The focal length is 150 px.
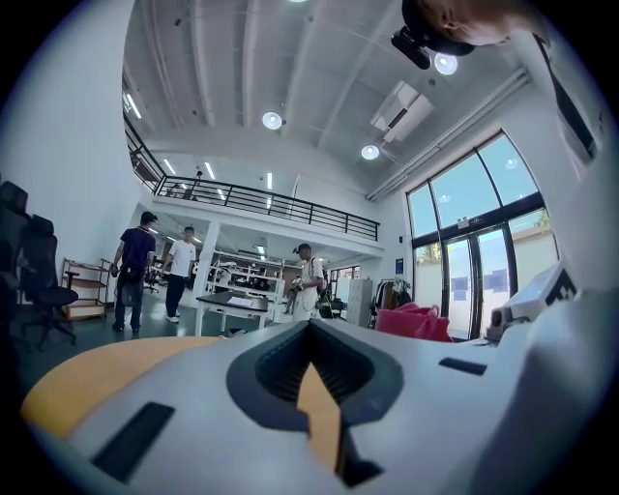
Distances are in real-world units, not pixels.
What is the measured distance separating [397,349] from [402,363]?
1.2 centimetres

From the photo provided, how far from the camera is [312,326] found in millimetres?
96

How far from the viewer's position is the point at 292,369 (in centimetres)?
7.6

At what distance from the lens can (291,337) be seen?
0.079m

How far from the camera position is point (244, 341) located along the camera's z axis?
2.60 inches

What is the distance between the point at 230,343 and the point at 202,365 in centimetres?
2.0

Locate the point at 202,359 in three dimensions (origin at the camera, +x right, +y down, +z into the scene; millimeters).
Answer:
(-47, 49, 46)

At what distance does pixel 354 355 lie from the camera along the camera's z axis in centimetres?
6.5

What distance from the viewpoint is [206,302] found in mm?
1855

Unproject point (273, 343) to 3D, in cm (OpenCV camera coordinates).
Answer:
(-2.0, 5.1, 6.9)

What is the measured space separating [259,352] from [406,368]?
2.62 inches

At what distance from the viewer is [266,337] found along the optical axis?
0.074 m

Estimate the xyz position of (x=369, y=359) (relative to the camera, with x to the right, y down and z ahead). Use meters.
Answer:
(0.028, 0.052, 0.056)

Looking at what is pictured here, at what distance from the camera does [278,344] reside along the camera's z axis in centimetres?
6.8

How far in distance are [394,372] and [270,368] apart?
2.25 inches

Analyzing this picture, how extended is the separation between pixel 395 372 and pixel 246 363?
6.3cm

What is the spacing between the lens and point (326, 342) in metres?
0.083
